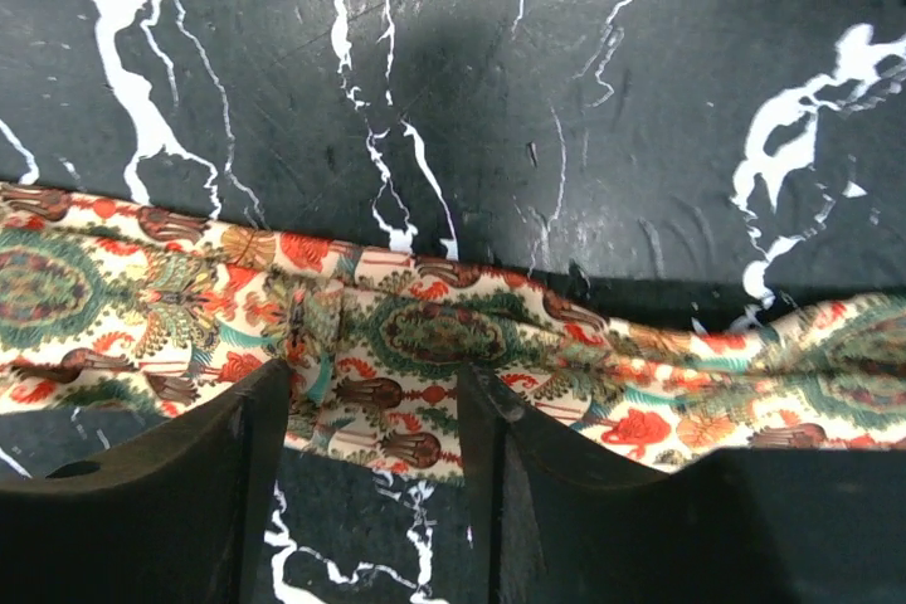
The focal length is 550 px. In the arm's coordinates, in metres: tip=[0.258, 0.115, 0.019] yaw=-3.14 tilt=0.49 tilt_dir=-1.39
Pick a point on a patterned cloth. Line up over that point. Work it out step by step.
Patterned cloth: at (92, 301)
Going straight down, the gripper lands at: (369, 372)
Gap right in the picture ≈ -0.069 m
Gap up in the picture ≈ 0.022 m
Picture right, in the arm's axes = (cos(yaw), sin(yaw)) = (cos(-3.14), sin(-3.14)) = (-1.000, -0.002)
Picture up, in the arm's axes = (-sin(yaw), cos(yaw)) = (0.002, -1.000)
Move = gap right * picture right + gap up * picture up = -0.069 * (-1.000, -0.002) + 0.022 * (0.002, -1.000) = (0.069, -0.022) m
Target = tip + move = (0.258, 0.115) + (0.069, -0.022) = (0.327, 0.093) m
Distance to move = sqrt(0.069^2 + (-0.022)^2) = 0.072 m
Lined up already (within 0.02 m)? 0.072 >= 0.02, so no
